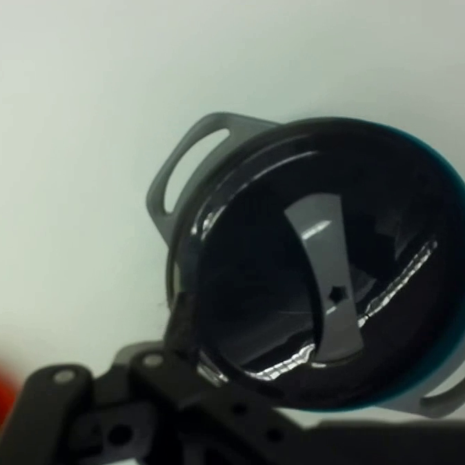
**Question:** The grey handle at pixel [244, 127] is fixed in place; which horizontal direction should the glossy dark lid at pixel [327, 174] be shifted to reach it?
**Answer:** left

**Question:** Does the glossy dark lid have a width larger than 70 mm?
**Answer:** yep

